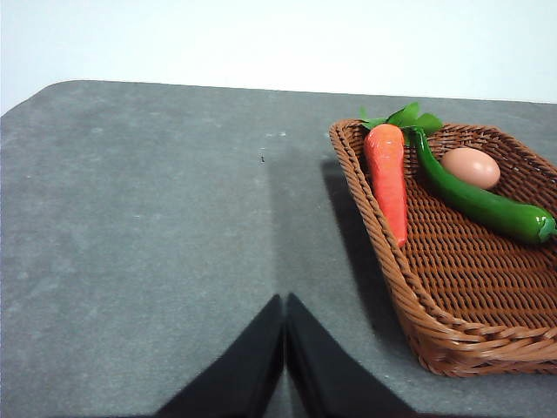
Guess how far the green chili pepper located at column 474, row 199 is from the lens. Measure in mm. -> It's roughly 361 millimeters from the lens.
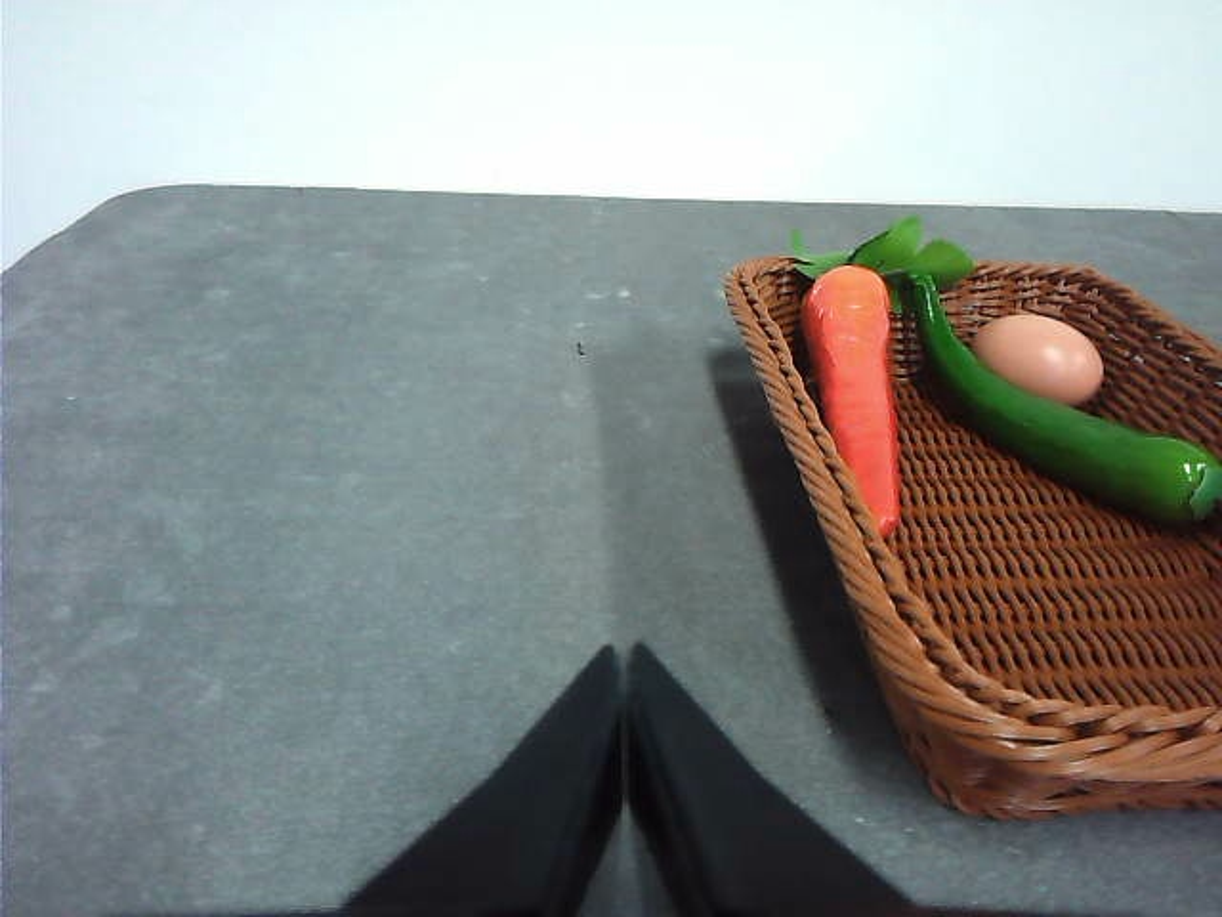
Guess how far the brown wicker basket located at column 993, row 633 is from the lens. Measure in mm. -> It's roughly 292 millimeters from the lens.
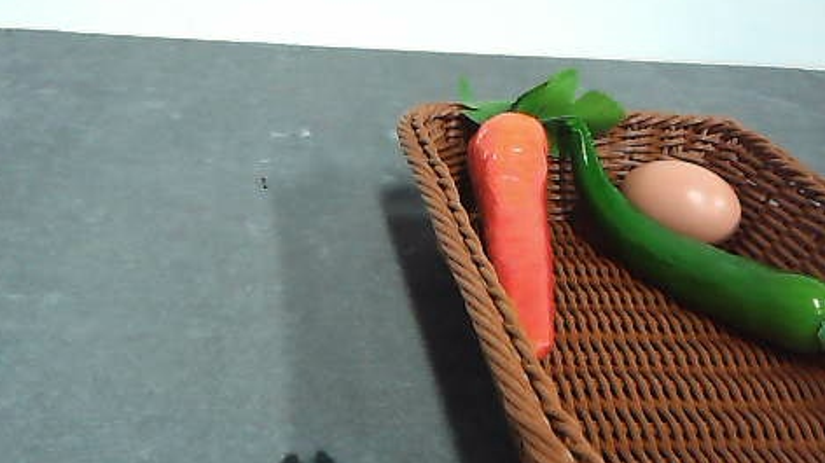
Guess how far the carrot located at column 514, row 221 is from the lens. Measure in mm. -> It's roughly 352 millimeters from the lens.
